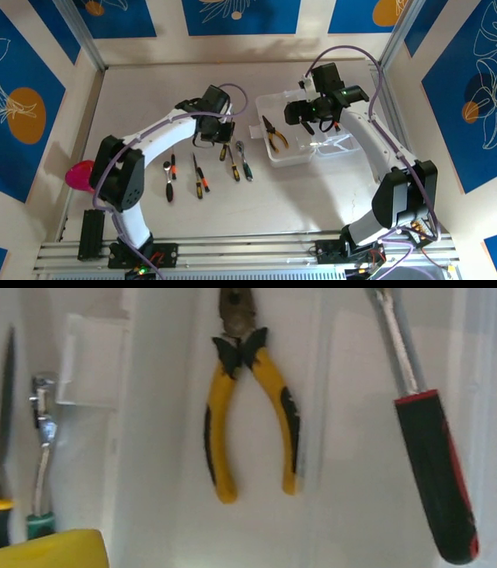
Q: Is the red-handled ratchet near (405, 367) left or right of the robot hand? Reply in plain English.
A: Relative to the gripper, the red-handled ratchet near (405, 367) is on the right.
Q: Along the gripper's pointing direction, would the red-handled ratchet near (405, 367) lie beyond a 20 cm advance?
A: Nope.
